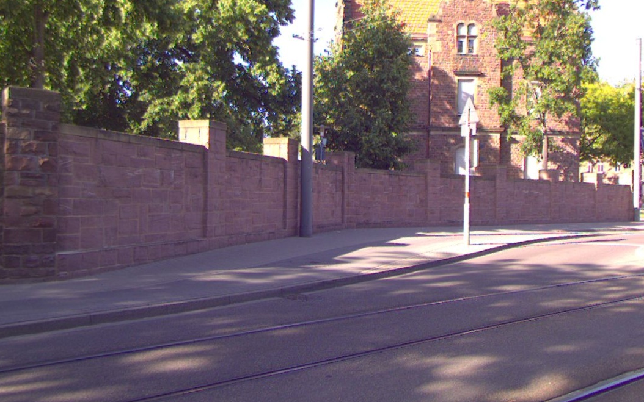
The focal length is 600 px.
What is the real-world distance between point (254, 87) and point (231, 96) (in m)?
1.71

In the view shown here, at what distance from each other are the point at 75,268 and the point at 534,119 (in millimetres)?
34510

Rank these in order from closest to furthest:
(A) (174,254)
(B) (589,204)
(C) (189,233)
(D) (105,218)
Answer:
(D) (105,218)
(A) (174,254)
(C) (189,233)
(B) (589,204)

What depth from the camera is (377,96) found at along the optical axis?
85.8ft

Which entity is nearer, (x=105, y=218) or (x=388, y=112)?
(x=105, y=218)

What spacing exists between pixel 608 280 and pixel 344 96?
17306mm

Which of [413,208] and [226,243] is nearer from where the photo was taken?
[226,243]

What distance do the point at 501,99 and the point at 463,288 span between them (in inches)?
1287

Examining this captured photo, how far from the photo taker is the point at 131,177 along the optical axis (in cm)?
1072

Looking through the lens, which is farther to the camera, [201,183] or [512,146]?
[512,146]

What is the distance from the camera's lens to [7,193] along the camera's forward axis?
8.67 meters

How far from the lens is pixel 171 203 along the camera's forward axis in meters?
11.8

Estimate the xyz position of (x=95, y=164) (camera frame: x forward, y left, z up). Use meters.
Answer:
(9.82, 3.73, 0.58)

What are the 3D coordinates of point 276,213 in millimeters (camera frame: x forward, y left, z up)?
(16413, 1247, -331)

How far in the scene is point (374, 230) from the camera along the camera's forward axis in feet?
63.0

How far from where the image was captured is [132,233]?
35.4 ft

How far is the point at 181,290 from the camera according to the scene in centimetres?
834

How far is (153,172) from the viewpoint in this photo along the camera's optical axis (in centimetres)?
1132

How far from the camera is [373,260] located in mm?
11952

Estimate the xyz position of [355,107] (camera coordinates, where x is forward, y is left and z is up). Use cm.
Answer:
(2633, -148, 393)

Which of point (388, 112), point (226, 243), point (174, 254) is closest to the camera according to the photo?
point (174, 254)

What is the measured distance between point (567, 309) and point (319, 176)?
1194cm

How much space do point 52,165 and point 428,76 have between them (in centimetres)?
3723
